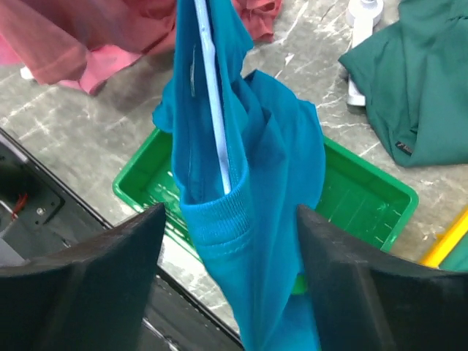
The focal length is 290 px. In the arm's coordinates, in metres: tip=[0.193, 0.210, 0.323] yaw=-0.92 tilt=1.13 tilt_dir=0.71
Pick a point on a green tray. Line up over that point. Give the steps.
Green tray: pixel (364, 201)
Spot straight below the gripper: (263, 234)
Error right in the image ≈ 0.158 m
Error up in the image ≈ 0.048 m
Image right, in the arm's axes = (cos(yaw), sin(yaw)) = (cos(-0.92), sin(-0.92)) = (0.606, -0.796)
Image up, in the arm's axes = (-sin(yaw), cos(yaw)) = (0.796, 0.606)
Move = error right × image right + error up × image up = 0.158 × (0.606, -0.796) + 0.048 × (0.796, 0.606) = (0.134, -0.097) m
Goal = tip + move = (0.193, 0.210) + (0.134, -0.097) = (0.327, 0.113) m
Length of the move = √(0.134² + (-0.097)²) = 0.165 m
Already lined up (within 0.02 m)? 0.165 ≥ 0.02, so no
